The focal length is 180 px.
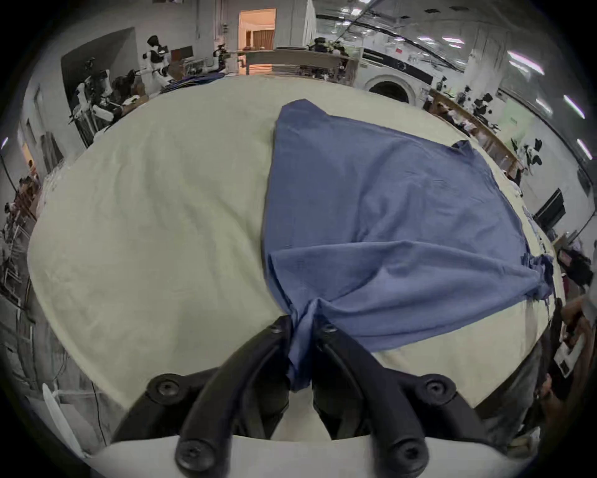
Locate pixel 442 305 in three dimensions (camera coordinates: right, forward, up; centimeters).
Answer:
(17.5, 15.9, -8.0)

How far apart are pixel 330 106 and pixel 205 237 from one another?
0.393 meters

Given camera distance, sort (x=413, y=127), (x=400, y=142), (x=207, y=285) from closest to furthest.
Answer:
(x=207, y=285) → (x=400, y=142) → (x=413, y=127)

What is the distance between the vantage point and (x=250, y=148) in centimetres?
19.9

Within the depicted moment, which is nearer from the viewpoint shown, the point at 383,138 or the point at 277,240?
the point at 277,240

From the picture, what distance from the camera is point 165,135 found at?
8.68 inches

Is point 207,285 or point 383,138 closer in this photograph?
point 207,285

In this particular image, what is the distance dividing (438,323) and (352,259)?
142 millimetres

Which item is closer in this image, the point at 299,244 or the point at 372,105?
the point at 299,244

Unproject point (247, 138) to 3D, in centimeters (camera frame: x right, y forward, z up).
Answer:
(-7.0, 21.3, 14.0)

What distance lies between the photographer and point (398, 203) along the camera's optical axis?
186 millimetres

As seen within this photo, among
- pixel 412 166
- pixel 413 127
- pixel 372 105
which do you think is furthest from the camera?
pixel 372 105

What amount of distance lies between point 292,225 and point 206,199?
85 millimetres

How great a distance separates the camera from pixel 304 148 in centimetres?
20.4

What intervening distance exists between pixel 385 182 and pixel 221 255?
199mm

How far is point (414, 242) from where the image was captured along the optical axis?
6.34 inches

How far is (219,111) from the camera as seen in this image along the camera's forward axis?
27.3 centimetres

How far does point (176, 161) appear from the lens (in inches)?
7.10

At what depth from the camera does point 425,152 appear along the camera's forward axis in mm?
259

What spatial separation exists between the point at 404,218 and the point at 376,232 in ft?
0.166

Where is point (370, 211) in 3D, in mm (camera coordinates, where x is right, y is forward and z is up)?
(79, 184, 31)

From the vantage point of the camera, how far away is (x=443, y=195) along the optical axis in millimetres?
201

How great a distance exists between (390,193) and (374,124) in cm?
20.8
